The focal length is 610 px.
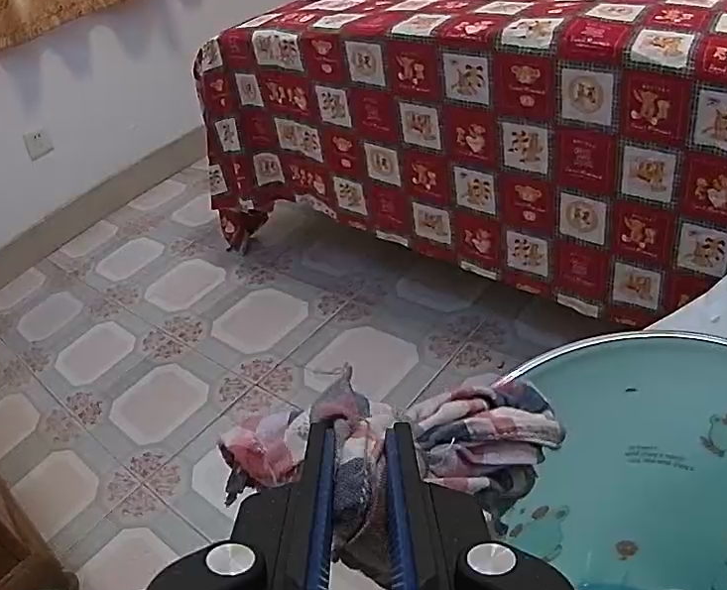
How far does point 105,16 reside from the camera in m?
1.789

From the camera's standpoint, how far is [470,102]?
0.901 meters

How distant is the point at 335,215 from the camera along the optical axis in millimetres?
1307

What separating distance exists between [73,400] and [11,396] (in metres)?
0.217

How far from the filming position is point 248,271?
155.2cm

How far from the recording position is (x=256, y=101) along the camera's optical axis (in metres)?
1.255

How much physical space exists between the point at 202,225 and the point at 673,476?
1656 mm

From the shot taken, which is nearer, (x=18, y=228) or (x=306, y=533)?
(x=306, y=533)

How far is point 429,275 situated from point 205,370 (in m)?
0.539

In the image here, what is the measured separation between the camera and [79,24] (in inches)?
68.07

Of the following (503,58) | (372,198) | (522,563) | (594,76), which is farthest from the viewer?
(372,198)

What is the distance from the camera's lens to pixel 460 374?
1.134 m

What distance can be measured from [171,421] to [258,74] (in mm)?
731

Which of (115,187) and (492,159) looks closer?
(492,159)

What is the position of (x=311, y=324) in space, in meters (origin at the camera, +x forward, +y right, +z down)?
(1.330, -0.112, 0.065)

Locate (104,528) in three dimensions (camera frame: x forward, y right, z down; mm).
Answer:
(979, -466, 421)

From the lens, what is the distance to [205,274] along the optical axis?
1.584 m

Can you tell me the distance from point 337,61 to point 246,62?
0.267 meters

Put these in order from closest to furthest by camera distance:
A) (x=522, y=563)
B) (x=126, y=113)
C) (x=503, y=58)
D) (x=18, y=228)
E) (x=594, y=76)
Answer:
(x=522, y=563), (x=594, y=76), (x=503, y=58), (x=18, y=228), (x=126, y=113)

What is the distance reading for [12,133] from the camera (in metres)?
1.681

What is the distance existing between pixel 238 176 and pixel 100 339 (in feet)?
1.764

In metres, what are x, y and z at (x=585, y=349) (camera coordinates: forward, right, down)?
(0.291, 0.111, 0.027)

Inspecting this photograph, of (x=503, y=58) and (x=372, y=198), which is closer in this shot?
(x=503, y=58)
